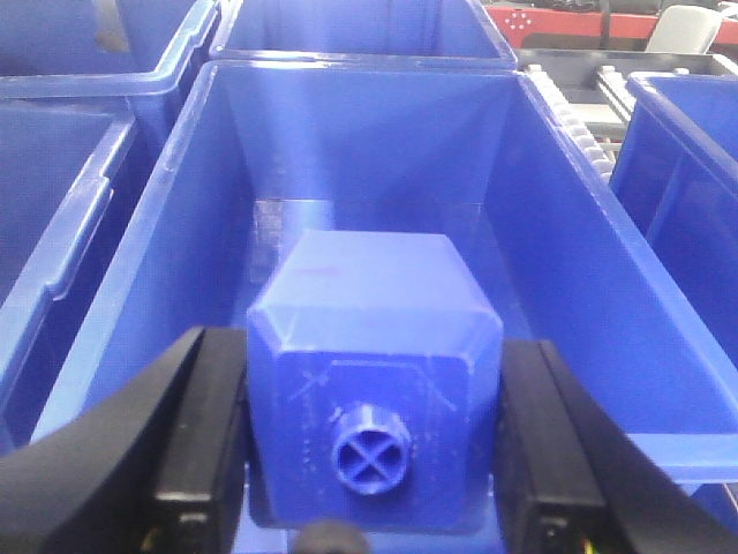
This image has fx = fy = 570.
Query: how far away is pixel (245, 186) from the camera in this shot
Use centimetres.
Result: 66.5 centimetres.
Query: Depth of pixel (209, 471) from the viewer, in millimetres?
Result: 79 millimetres.
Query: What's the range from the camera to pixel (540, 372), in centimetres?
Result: 10.1 centimetres.
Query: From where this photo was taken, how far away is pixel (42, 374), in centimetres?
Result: 33.7 centimetres.
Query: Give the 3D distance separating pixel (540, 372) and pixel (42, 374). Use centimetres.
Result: 32.5 centimetres.
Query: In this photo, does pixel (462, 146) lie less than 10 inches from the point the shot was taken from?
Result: No.
